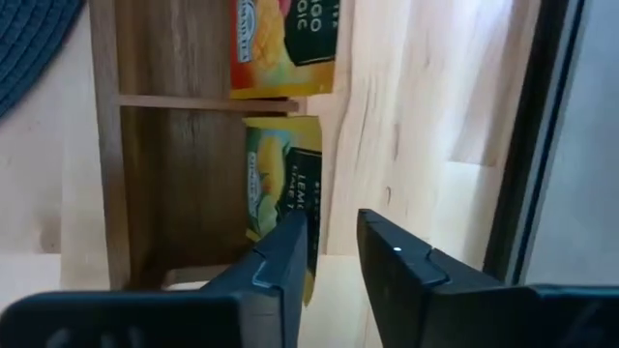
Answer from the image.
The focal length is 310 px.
1. the camera and the spot at (461,277) less than 1 in apart? Format: JSON
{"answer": false}
2. the camera and the spot at (145,135) less than 4.4 in apart? Format: JSON
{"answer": false}
3. the camera and the spot at (526,30) less than 4 in apart? Format: JSON
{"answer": false}
4. the camera and the spot at (523,48) less than 20 in apart? Format: JSON
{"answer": true}
